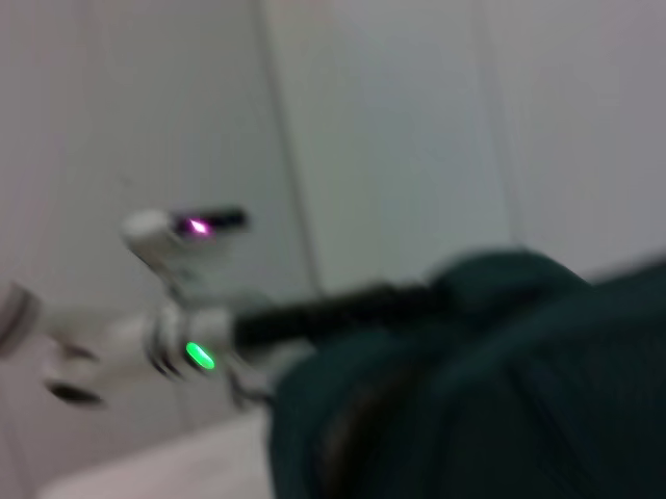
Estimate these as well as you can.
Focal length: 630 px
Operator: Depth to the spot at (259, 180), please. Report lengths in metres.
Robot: 1.34
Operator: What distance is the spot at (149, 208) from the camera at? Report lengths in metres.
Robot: 1.29
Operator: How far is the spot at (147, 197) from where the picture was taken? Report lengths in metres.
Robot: 1.29
